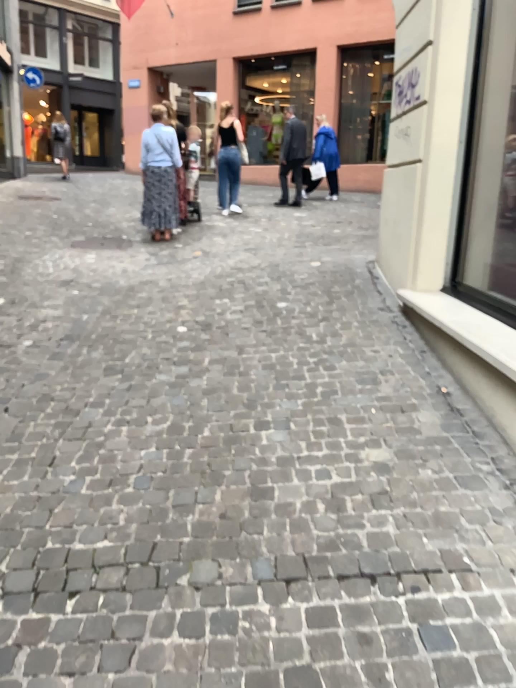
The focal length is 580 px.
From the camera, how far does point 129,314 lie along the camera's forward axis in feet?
14.6

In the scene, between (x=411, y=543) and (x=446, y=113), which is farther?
(x=446, y=113)

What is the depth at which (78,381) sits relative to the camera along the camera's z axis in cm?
330

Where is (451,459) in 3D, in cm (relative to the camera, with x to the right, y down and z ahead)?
(82, 52, 242)

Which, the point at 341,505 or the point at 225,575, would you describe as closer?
the point at 225,575

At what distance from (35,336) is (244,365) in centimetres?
161

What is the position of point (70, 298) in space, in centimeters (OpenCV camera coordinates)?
(-158, -32, 486)

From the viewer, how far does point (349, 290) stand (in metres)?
4.74

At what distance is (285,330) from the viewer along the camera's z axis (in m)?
3.92

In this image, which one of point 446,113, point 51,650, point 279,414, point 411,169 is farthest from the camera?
point 411,169

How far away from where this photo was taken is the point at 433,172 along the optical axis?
3.93 m

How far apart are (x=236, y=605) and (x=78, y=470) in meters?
1.02

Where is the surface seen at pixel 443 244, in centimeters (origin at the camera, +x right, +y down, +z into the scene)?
(127, -63, 393)

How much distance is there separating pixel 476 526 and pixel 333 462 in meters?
0.62

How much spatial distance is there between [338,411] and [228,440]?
1.93 ft

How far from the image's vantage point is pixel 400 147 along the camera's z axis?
439cm

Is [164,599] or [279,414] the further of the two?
[279,414]

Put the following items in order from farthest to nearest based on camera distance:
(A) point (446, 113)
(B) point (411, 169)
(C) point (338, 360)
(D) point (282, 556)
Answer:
(B) point (411, 169) > (A) point (446, 113) > (C) point (338, 360) > (D) point (282, 556)

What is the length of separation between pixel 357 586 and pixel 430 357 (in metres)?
1.90

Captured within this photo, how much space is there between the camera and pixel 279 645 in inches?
62.6

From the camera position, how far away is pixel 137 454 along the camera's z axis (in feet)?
8.34

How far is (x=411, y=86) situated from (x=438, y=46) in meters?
0.40

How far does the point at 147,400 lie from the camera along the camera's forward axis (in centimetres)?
304
